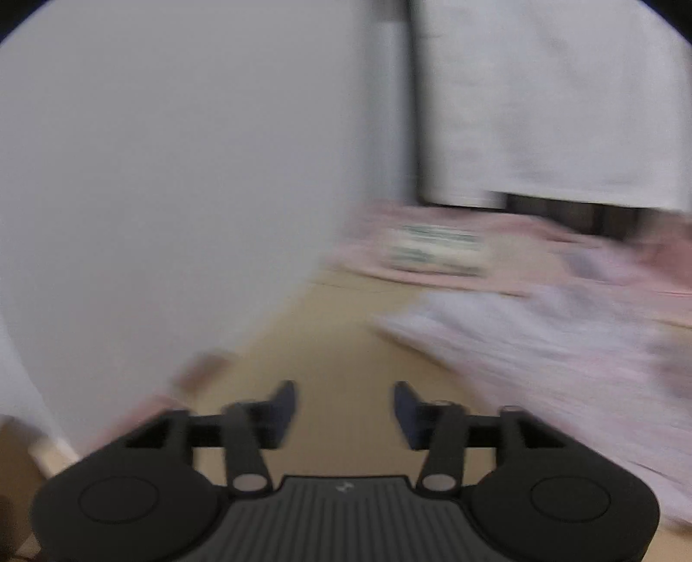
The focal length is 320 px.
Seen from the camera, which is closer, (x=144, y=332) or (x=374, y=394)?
(x=144, y=332)

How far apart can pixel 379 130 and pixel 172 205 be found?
0.661 m

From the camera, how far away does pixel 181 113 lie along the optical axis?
7.97 inches

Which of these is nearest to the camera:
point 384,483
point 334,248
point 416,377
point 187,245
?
point 384,483

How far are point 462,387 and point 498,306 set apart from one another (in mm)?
171

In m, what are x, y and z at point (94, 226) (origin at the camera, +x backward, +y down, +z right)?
(-0.159, -0.057, -0.167)

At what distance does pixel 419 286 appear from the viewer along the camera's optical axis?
464mm

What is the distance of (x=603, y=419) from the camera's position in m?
0.208

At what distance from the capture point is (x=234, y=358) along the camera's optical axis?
1.040 ft

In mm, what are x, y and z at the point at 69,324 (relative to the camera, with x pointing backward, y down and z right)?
(-151, 8, -180)

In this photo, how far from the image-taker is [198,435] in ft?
0.270

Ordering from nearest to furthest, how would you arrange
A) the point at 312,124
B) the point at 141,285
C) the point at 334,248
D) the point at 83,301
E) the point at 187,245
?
the point at 83,301, the point at 141,285, the point at 187,245, the point at 312,124, the point at 334,248

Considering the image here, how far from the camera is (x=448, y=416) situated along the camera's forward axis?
0.087 m

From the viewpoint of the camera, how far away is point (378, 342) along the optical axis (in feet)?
1.112

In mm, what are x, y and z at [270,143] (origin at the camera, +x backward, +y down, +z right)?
(-330, -196, -88)

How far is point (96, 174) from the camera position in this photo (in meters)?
0.150

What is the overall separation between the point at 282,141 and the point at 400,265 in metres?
0.251

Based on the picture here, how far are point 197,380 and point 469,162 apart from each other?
0.641 metres

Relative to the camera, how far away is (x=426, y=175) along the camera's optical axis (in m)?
0.723

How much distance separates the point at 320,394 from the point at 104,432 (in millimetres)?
186

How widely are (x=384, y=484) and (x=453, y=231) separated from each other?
0.472m

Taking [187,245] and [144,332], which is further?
[187,245]

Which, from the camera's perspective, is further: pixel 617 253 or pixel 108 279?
pixel 617 253
